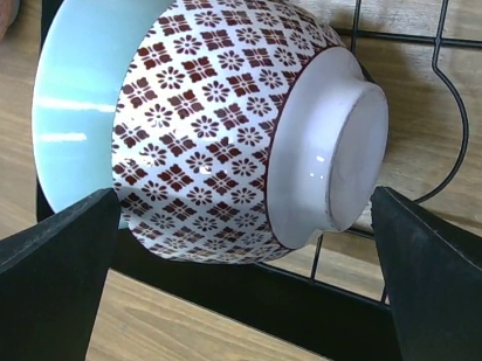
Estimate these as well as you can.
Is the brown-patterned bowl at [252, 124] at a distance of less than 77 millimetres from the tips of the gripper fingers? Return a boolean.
true
